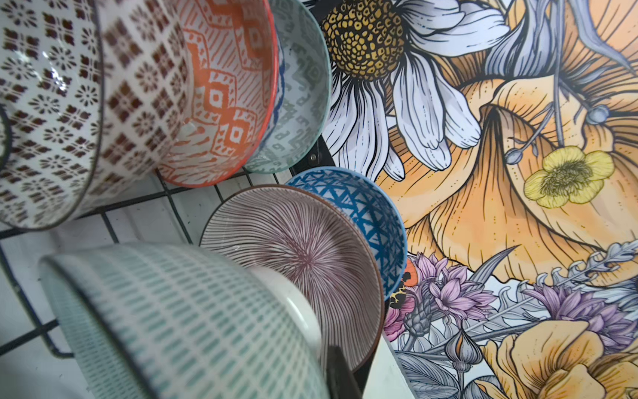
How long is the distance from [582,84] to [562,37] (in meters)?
0.04

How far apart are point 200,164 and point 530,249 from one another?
0.35 m

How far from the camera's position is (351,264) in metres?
0.15

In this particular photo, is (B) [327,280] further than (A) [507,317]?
No

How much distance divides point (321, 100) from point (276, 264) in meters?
0.12

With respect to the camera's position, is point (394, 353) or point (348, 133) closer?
point (348, 133)

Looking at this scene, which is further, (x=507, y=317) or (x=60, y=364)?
(x=507, y=317)

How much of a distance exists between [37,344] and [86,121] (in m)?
0.10

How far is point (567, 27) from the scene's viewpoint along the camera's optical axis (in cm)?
23.5

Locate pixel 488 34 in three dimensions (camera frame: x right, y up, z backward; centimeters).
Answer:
(15.8, 14.4, -25.4)

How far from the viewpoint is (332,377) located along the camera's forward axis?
71mm

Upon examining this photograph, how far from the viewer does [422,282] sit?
0.36 m

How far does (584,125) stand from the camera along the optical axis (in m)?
0.25

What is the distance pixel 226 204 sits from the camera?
5.51 inches

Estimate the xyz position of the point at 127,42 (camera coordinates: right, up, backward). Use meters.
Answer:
(-0.049, 0.037, -0.065)

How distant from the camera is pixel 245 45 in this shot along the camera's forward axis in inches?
6.59

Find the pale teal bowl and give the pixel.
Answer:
(190, 329)

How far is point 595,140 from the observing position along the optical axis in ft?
0.81
